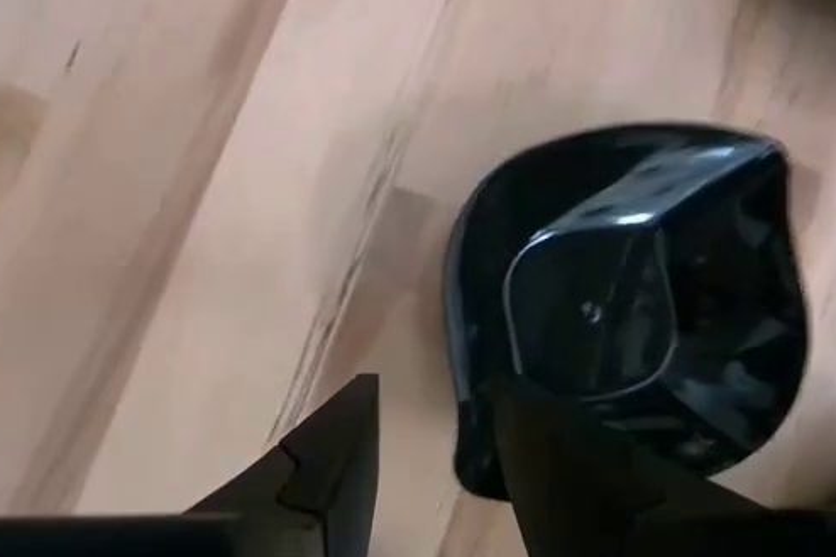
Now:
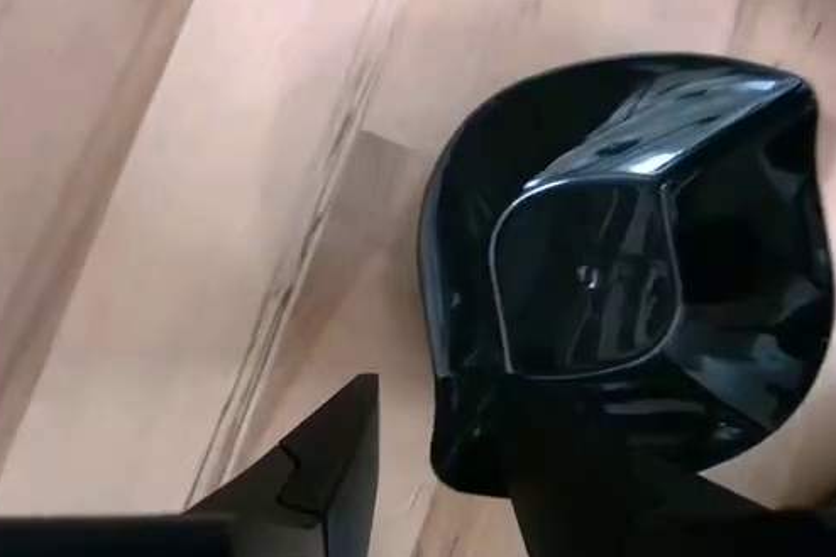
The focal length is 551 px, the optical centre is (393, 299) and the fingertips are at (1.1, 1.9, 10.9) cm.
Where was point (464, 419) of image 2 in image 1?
[482, 436]
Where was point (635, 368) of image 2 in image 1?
[638, 390]
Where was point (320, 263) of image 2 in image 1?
[359, 298]
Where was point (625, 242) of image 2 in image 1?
[623, 282]
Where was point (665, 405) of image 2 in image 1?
[655, 422]
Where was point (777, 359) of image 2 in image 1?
[746, 383]
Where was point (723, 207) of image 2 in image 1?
[705, 252]
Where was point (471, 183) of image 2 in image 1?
[488, 233]
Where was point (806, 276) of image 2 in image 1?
[772, 313]
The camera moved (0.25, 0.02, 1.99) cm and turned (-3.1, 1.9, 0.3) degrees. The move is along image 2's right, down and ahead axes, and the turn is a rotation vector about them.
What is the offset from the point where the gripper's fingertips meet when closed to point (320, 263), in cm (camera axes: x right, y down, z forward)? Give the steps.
Match in image 1: (359, 298)
Lens distortion: small
With the camera's turn undone = (359, 298) rotated by (3.1, -1.9, -0.3) degrees = (340, 268)
Shift in x = 340 - 320 = 20 px
Pixels from centre = 340 - 393 = -53 px
Depth = (focal length * move right - pixels from centre * move ahead) / shift = (551 * 0.25 - (-53) * 1.99) / 20 = (137.75 - (-105.47)) / 20 = 243.22 / 20 = 12.2 cm
Right of the camera = (x - centre x) * depth / focal length = (320 - 393) * 12.2 / 551 = -1.6 cm
Down from the camera = (y - centre y) * depth / focal length = (263 - 299) * 12.2 / 551 = -0.8 cm
From the fingertips = (right, down, depth) - fingertips = (-1.6, -0.8, 12.2) - (1.1, 1.9, 10.9) = (-2.7, -2.7, 1.3) cm
Between the fingers? no
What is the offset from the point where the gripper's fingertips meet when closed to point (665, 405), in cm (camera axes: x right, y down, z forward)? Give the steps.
Match in image 1: (655, 422)
Lens distortion: small
With the camera's turn undone = (655, 422) rotated by (3.1, -1.9, -0.3) degrees = (631, 388)
Shift in x = 631 - 665 = -34 px
Pixels from centre = 631 - 393 = 238 px
Depth = (focal length * move right - pixels from centre * move ahead) / shift = (551 * 0.25 - 238 * 1.99) / (-34) = (137.75 - 473.62) / (-34) = -335.87 / (-34) = 9.9 cm
Right of the camera = (x - centre x) * depth / focal length = (665 - 393) * 9.9 / 551 = 4.9 cm
Down from the camera = (y - centre y) * depth / focal length = (405 - 299) * 9.9 / 551 = 1.9 cm
From the fingertips = (right, down, depth) - fingertips = (4.9, 1.9, 9.9) - (1.1, 1.9, 10.9) = (3.8, 0.0, -1.0) cm
Between the fingers? maybe
